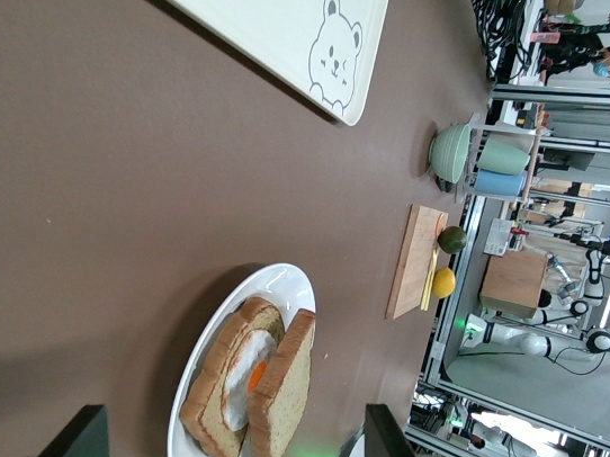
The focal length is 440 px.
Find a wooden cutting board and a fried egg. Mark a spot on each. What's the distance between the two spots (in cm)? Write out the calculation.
Wooden cutting board: pixel (420, 238), depth ~ 92.7 cm
Fried egg: pixel (257, 349), depth ~ 38.6 cm
Difference in the image plane ~ 35.5 cm
Depth difference = 92.7 - 38.6 = 54.1 cm
Total distance = sqrt(difference in the image plane**2 + depth difference**2) = sqrt(35.5**2 + 54.1**2) = 64.7 cm
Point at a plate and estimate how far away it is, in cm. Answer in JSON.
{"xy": [279, 283], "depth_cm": 41.6}
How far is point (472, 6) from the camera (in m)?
0.896
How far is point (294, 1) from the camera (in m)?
0.362
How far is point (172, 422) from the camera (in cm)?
31.2
